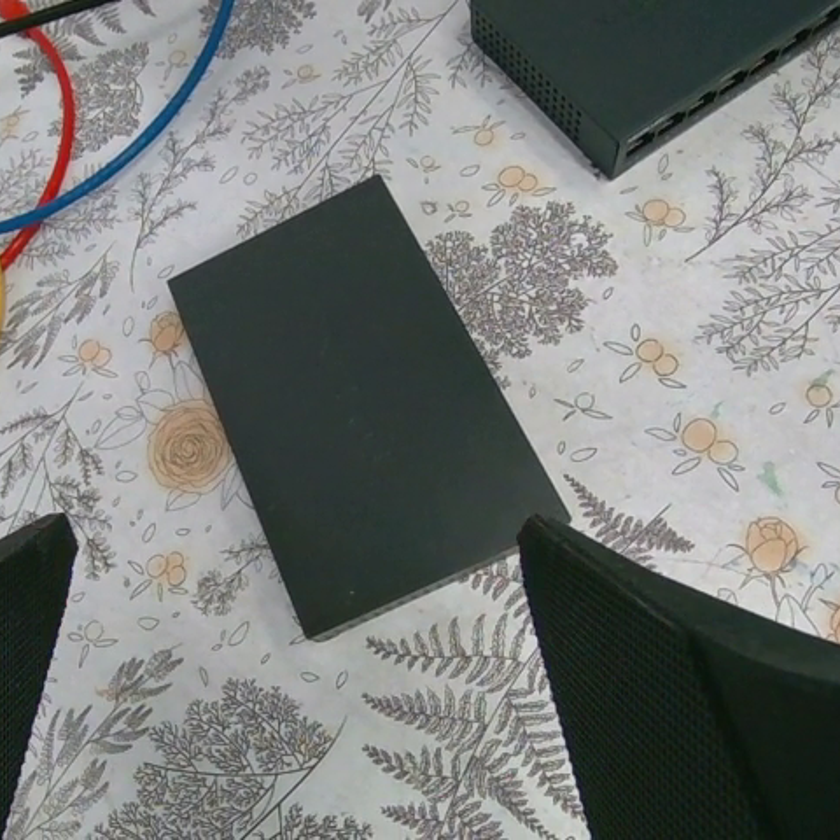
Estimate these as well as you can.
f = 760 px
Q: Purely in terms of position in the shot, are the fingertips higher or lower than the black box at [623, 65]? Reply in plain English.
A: The fingertips are lower in the shot.
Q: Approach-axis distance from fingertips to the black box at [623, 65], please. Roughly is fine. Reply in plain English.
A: The black box at [623, 65] is 219 millimetres ahead.
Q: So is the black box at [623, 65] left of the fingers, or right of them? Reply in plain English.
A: From what I can see, right.
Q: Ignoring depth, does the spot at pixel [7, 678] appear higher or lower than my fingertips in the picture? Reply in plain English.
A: In the picture, the spot at pixel [7, 678] appears lower than the fingertips.
